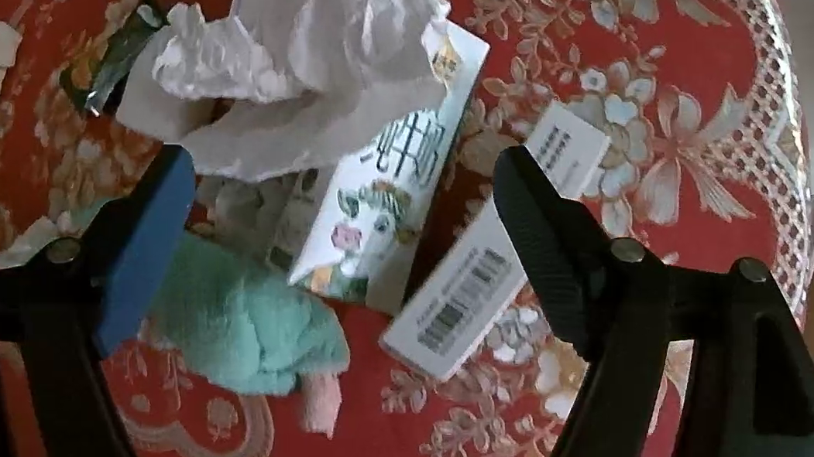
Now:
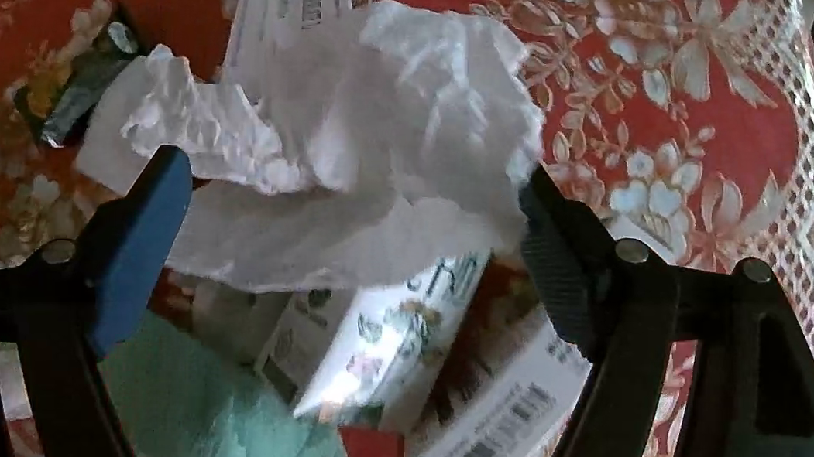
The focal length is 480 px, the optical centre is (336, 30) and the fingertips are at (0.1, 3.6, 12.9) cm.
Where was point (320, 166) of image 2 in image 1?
[298, 69]
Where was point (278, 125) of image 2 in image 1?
[268, 46]
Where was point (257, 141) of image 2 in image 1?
[252, 58]
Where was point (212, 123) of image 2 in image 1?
[219, 47]
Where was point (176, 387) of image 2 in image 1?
[198, 276]
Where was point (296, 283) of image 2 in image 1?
[287, 167]
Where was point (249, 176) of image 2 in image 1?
[249, 88]
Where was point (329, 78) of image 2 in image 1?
[300, 1]
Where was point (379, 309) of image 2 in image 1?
[355, 185]
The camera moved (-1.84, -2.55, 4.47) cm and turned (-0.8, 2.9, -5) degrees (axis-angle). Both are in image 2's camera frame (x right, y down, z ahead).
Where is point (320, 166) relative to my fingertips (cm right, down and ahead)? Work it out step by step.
Match in image 1: (298, 69)
Lens distortion: small
Corrected for the turn = (298, 69) rotated by (0.8, -2.9, 5) degrees = (271, 58)
Shift in y = 58 - 166 = -108 px
Pixels from centre = 58 - 30 = 28 px
Depth = (focal length · move down - pixels from centre · move ahead) / shift = (480 · (-2.55) - 28 · 4.47) / (-108) = (-1224 - 125.16) / (-108) = -1349.16 / (-108) = 12.5 cm
Right of the camera = (x - centre x) · depth / focal length = (320 - 336) · 12.5 / 480 = -0.4 cm
Down from the camera = (y - centre y) · depth / focal length = (166 - 30) · 12.5 / 480 = 3.5 cm
From the fingertips = (right, down, depth) - fingertips = (-0.4, 3.5, 12.5) - (0.1, 3.6, 12.9) = (-0.5, -0.1, -0.4) cm
Would the fingertips close on that exact spot? yes
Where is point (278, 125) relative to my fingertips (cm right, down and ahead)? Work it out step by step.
Match in image 1: (268, 46)
Lens distortion: small
Corrected for the turn = (268, 46) rotated by (0.8, -2.9, 5) degrees = (242, 32)
Shift in y = 32 - 125 = -93 px
Pixels from centre = 32 - 30 = 2 px
Depth = (focal length · move down - pixels from centre · move ahead) / shift = (480 · (-2.55) - 2 · 4.47) / (-93) = (-1224 - 8.94) / (-93) = -1232.94 / (-93) = 13.3 cm
Right of the camera = (x - centre x) · depth / focal length = (278 - 336) · 13.3 / 480 = -1.6 cm
Down from the camera = (y - centre y) · depth / focal length = (125 - 30) · 13.3 / 480 = 2.6 cm
From the fingertips = (right, down, depth) - fingertips = (-1.6, 2.6, 13.3) - (0.1, 3.6, 12.9) = (-1.7, -1.0, 0.4) cm
Would the fingertips close on that exact spot? maybe
